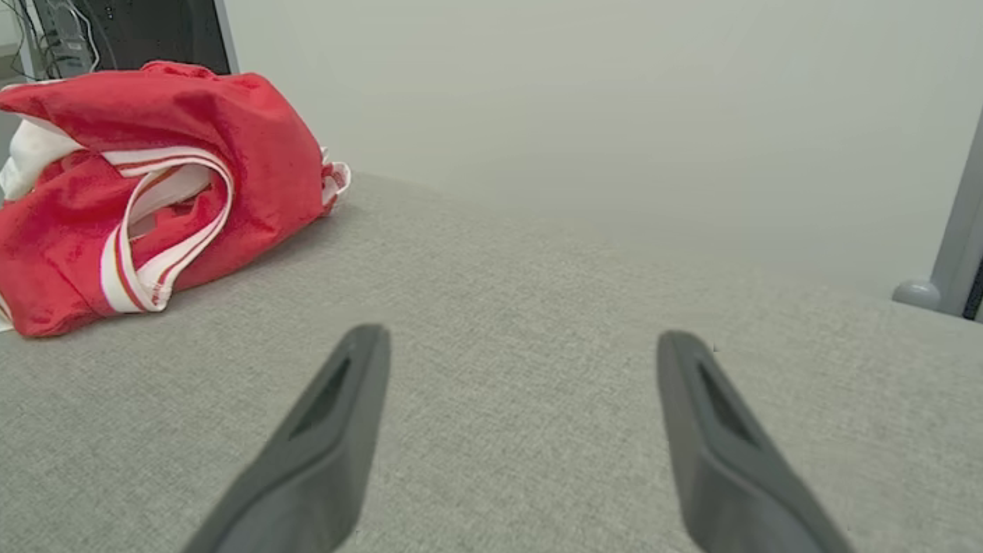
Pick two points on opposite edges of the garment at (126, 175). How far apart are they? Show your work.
Real size ≈ 12.9 cm
Opposite edges: (110, 71), (148, 310)
Size in the image = √((148 − 110)² + (310 − 71)²) = 242 px
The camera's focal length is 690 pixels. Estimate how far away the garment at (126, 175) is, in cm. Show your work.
Depth = focal length × real size / size in the image = 690 × 12.9 / 242 = 36.8 cm
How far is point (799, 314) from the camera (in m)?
0.346
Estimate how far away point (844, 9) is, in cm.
56.0
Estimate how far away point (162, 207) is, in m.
0.383
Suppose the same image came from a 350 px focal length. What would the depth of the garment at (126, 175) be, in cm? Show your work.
Depth = focal length × real size / size in the image = 350 × 12.9 / 242 = 18.7 cm
